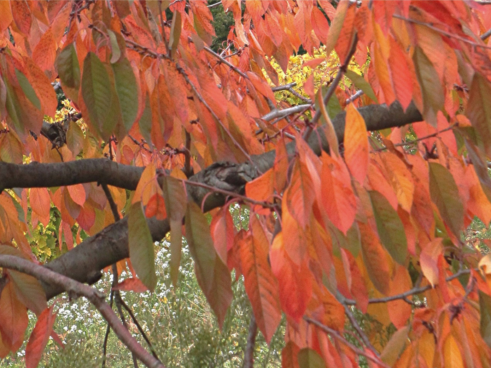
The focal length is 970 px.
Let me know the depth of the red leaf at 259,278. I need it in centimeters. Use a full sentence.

In this image, the depth of the red leaf at 259,278 is roughly 91.5 cm.

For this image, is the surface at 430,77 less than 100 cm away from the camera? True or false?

true

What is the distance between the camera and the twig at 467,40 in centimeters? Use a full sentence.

The photo places the twig at 467,40 at a depth of 88.1 cm.

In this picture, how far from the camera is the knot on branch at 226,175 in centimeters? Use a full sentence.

The estimated depth of the knot on branch at 226,175 from the camera is 115.0 cm.

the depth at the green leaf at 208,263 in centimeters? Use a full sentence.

From the look of it, the green leaf at 208,263 is 92.0 cm from the camera.

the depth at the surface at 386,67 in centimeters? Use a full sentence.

The depth of the surface at 386,67 is 87.5 cm.

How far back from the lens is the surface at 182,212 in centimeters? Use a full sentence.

The distance between the lens and the surface at 182,212 is 94.7 cm.

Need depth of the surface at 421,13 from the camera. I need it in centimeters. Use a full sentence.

Relative to the camera, the surface at 421,13 sits at a depth of 86.5 cm.

